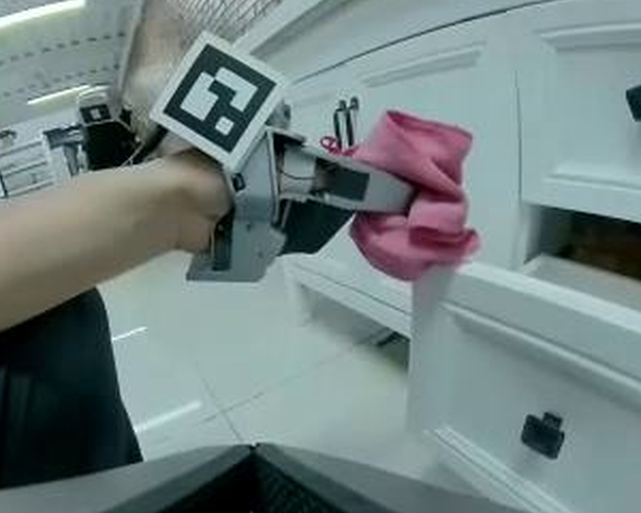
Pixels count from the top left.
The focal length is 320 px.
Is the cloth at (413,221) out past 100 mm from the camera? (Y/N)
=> Y.
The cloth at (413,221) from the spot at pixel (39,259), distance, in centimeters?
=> It's about 24.4 cm.
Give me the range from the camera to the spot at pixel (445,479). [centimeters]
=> 46.7 cm, roughly.
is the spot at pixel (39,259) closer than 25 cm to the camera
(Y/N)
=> Y.
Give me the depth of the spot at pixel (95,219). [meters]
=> Close to 0.166 m.
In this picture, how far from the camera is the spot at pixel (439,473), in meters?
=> The depth is 0.481 m.
